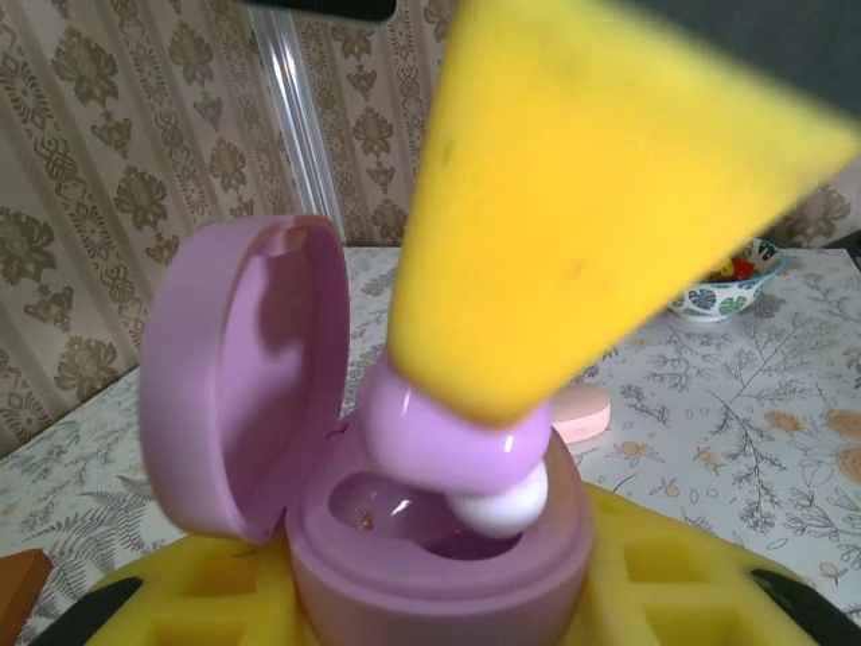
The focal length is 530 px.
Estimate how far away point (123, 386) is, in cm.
54.1
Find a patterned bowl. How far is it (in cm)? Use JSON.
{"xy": [706, 302], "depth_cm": 44.6}
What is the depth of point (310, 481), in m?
0.07
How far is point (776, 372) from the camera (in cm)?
40.2
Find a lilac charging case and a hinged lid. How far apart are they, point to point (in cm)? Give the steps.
Lilac charging case: pixel (252, 456), depth ≈ 6.9 cm
Hinged lid: pixel (246, 339), depth ≈ 7.2 cm
Difference across the image ≈ 1.6 cm
Depth difference = 7.2 - 6.9 = 0.3 cm
Total distance = sqrt(difference across the image^2 + depth difference^2) = sqrt(1.6^2 + 0.3^2) = 1.6 cm
